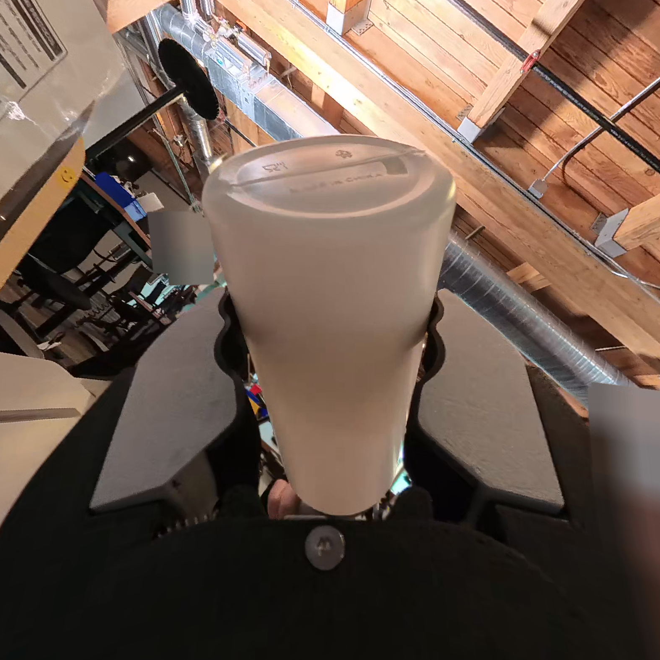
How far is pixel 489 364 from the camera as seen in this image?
8.9 centimetres

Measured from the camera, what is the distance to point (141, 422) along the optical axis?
2.92 inches

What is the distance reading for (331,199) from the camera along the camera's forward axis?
0.273 feet

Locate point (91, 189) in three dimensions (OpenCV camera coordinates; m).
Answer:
(-1.481, -0.883, 2.083)

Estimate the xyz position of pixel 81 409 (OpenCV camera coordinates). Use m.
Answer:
(-0.496, 0.155, 0.695)

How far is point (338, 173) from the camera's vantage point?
0.308ft

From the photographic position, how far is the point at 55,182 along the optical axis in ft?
1.189

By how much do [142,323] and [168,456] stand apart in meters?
4.606

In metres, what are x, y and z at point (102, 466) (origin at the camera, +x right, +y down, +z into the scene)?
(-0.043, 0.025, 0.066)

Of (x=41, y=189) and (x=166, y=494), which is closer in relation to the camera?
(x=166, y=494)

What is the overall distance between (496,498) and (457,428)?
15 mm

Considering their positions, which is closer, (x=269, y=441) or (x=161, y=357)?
(x=161, y=357)

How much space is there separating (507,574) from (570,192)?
3.136m

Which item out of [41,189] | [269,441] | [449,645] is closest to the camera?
[449,645]

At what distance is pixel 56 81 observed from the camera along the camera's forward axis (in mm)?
308

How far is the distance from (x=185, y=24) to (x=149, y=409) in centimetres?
388.8

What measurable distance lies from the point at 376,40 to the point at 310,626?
3.266 meters

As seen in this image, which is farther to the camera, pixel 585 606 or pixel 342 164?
pixel 342 164

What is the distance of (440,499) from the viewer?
2.80 inches

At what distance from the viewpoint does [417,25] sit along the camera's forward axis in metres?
2.232

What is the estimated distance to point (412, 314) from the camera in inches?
3.99

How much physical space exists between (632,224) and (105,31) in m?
2.848

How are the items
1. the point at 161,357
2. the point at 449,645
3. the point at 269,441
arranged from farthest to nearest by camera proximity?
the point at 269,441 → the point at 161,357 → the point at 449,645
